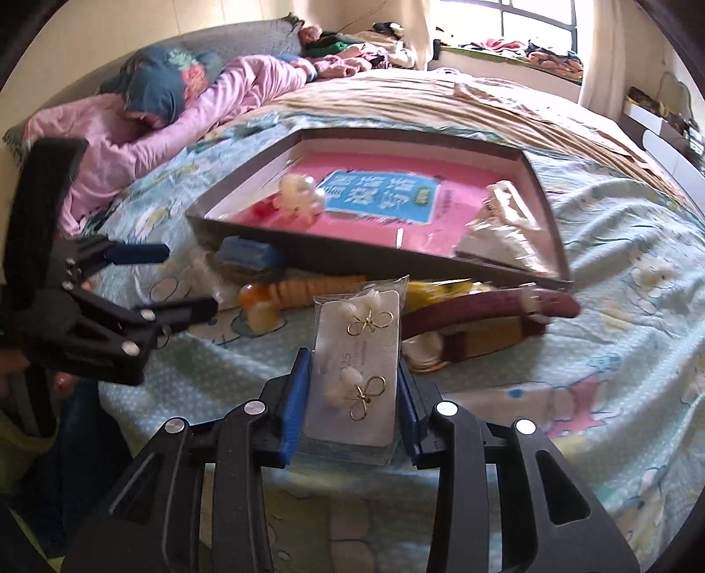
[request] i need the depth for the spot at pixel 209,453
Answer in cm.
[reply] 6 centimeters
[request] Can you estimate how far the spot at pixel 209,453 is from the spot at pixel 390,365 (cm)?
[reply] 7 centimeters
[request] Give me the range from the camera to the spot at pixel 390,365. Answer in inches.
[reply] 4 inches
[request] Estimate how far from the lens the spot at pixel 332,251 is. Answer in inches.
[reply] 7 inches
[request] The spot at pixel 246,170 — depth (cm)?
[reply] 27 centimeters
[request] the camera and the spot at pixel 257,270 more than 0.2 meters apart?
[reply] no
